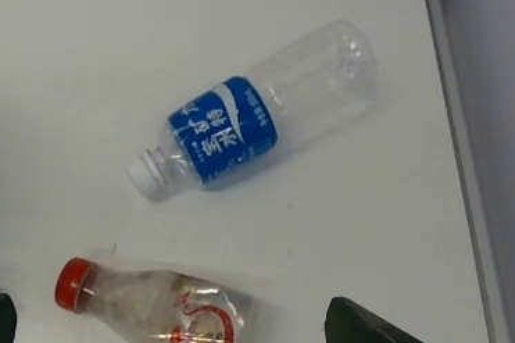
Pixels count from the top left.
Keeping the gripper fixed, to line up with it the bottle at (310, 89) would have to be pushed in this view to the left.
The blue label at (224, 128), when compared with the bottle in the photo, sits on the left.
